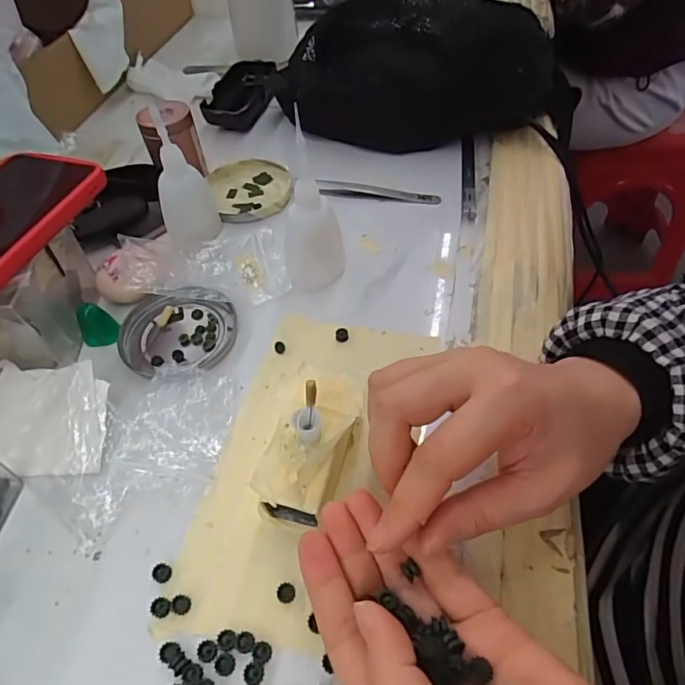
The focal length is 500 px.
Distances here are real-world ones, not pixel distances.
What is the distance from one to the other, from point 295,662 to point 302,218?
24.5 cm

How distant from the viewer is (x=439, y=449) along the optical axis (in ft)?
0.623

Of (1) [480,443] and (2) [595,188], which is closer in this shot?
(1) [480,443]

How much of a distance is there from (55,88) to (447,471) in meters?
0.552

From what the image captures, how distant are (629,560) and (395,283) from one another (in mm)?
240

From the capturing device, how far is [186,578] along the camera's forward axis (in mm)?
251

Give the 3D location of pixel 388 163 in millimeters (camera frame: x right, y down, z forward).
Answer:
(43, -167, 464)

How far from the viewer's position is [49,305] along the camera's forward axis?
31.2 cm

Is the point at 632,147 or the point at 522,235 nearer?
the point at 522,235

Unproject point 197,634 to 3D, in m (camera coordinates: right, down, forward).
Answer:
(-0.068, 0.138, 0.235)

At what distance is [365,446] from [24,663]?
0.191m

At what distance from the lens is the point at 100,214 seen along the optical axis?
0.413 metres

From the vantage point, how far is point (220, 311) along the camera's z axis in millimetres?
361

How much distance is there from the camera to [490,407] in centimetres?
19.1

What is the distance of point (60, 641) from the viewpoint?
0.236 meters

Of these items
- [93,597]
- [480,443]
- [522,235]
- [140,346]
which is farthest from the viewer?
[522,235]

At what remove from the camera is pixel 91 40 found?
1.690ft

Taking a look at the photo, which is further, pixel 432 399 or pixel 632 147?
pixel 632 147

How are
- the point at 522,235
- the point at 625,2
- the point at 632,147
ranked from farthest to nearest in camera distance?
the point at 632,147
the point at 625,2
the point at 522,235

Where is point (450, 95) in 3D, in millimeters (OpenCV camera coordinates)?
(97, -222, 447)

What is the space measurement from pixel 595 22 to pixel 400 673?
0.870m

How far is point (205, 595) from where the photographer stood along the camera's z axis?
0.804 feet

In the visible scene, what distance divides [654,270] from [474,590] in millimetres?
1205
